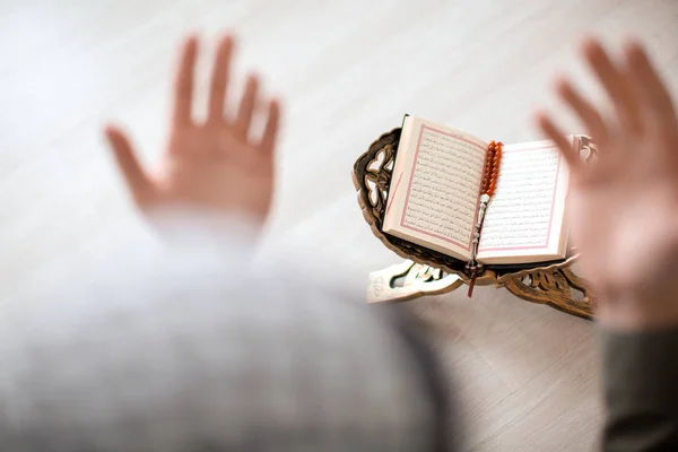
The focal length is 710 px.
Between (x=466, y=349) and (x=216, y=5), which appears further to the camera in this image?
(x=216, y=5)

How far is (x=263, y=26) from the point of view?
2.06 meters

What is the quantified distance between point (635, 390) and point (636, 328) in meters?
0.05

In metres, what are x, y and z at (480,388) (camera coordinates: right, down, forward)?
(0.31, 0.35, 1.53)

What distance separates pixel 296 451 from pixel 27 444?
0.11m

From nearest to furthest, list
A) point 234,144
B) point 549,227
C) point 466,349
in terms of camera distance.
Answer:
point 234,144 → point 549,227 → point 466,349

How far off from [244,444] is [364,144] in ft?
5.24

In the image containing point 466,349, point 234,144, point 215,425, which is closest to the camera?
point 215,425

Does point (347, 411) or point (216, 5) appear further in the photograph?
point (216, 5)

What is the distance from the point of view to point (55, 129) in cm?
194

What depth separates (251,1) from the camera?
2.11 metres

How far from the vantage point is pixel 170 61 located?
6.71 ft

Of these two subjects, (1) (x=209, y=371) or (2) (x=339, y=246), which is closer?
(1) (x=209, y=371)

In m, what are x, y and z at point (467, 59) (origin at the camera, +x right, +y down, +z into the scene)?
(0.35, -0.46, 1.94)

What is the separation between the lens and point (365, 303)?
1.15 ft

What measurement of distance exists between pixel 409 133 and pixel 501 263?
30 cm

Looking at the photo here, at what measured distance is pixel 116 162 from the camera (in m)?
0.65

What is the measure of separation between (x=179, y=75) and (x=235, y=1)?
60.2 inches

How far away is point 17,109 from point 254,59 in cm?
67

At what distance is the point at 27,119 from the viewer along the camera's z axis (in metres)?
1.96

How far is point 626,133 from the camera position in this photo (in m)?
0.73

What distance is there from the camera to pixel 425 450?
12.9 inches

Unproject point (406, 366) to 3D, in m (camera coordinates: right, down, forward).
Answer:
(0.03, 0.07, 0.33)
